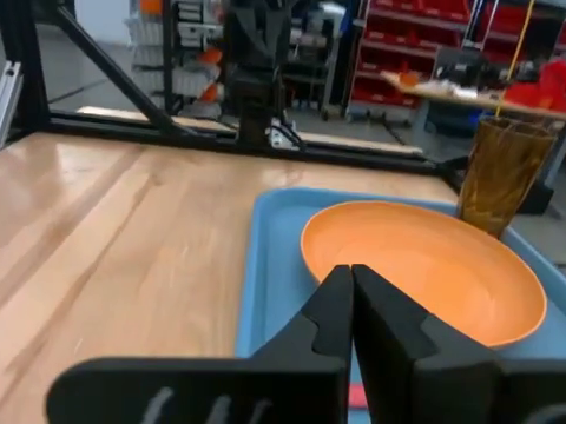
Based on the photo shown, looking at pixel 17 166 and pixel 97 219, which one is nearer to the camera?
pixel 97 219

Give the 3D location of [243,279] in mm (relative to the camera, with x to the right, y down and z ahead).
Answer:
(-37, 65, 369)

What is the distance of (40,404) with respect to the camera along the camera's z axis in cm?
24.2

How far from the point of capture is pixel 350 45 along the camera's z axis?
3532 mm

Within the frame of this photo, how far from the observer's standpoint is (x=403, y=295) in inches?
3.16

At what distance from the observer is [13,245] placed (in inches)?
14.85

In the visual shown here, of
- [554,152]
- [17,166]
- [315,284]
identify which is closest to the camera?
[315,284]

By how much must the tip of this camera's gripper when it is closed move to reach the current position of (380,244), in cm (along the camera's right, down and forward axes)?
(9.4, 1.9, 32.9)

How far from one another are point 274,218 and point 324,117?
334.8cm

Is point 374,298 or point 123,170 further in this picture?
point 123,170

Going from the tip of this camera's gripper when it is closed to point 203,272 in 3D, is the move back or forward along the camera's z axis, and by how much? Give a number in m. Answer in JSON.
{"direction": "forward", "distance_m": 0.264}

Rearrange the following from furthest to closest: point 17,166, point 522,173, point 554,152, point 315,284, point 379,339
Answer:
1. point 554,152
2. point 17,166
3. point 522,173
4. point 315,284
5. point 379,339

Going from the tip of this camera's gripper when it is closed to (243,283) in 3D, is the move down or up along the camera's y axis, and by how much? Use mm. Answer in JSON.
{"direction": "down", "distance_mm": 48}

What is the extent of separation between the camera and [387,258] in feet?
1.37

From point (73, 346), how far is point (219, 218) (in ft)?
0.71

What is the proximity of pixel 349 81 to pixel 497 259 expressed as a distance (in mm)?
3518

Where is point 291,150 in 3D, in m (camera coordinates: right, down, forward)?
(0.016, -0.106, 0.661)

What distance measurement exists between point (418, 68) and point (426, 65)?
79mm

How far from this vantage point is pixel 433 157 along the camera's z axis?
28.41 inches

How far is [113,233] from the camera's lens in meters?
0.41

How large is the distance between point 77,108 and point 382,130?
3.17 metres

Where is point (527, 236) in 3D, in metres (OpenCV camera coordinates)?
(1.524, 0.151, 2.262)

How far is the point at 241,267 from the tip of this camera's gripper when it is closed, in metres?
0.29

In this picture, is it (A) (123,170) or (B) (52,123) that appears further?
(B) (52,123)

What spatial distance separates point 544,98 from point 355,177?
2.25 metres

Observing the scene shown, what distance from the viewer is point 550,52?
10.527ft

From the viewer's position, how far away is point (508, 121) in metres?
0.44
